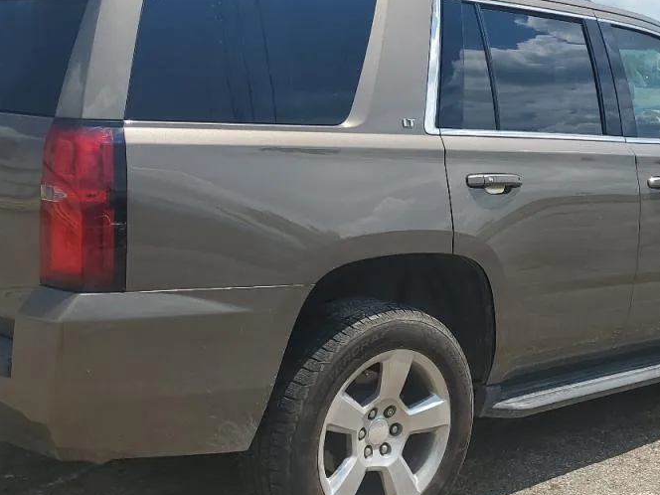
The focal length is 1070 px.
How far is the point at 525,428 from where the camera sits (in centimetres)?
498

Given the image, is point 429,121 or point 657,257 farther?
point 657,257

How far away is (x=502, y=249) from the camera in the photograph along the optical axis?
383cm

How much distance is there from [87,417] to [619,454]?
254 centimetres

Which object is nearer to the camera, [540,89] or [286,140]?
[286,140]

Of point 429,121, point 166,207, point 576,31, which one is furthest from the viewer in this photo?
point 576,31

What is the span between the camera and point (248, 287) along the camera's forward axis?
10.5 ft

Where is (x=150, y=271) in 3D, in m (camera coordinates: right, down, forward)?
(-0.50, 0.07, 3.03)

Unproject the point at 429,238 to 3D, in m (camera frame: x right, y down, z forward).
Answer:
(0.34, -0.03, 3.58)

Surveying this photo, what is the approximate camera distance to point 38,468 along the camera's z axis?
169 inches

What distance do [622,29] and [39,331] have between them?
2.88 m

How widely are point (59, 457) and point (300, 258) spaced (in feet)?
2.96

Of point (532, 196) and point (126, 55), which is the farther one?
point (532, 196)

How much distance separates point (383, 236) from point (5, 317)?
1172mm

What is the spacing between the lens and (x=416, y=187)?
140 inches

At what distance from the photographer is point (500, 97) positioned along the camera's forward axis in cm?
398

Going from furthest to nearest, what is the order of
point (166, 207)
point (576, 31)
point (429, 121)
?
1. point (576, 31)
2. point (429, 121)
3. point (166, 207)

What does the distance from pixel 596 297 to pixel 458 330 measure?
66cm

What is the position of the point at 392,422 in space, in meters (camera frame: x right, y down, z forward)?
(0.21, 0.60, 3.64)

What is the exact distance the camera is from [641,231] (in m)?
4.37

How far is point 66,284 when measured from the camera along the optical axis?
300 centimetres

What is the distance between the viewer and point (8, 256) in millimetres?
3135

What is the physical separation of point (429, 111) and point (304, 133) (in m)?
0.58
